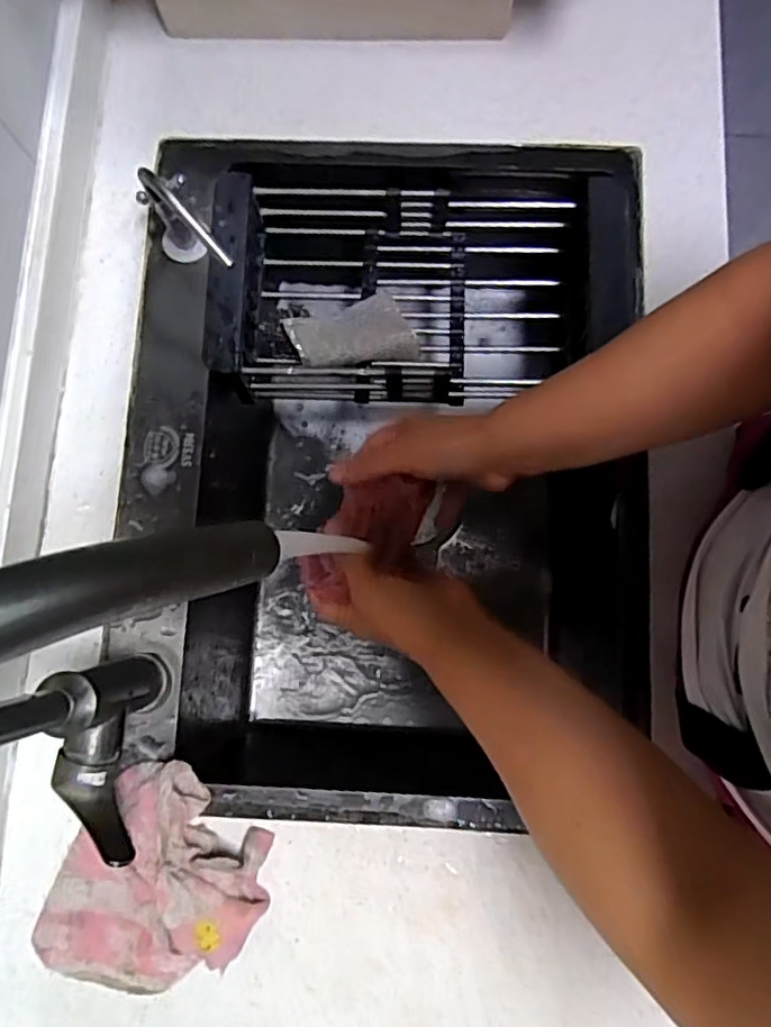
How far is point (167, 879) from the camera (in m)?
0.468
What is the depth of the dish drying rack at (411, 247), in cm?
62.5
